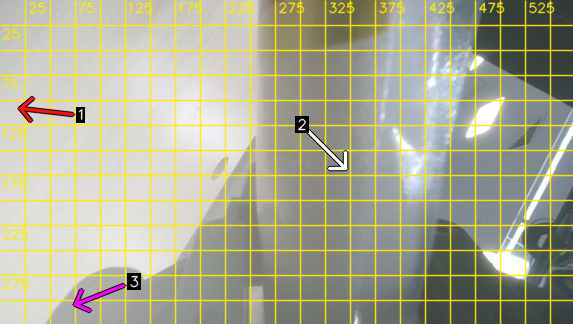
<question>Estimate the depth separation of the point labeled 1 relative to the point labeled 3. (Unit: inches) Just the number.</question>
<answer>4.0</answer>
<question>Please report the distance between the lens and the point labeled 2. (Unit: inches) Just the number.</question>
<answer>2.2</answer>
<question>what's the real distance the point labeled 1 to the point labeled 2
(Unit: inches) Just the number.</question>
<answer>7.3</answer>
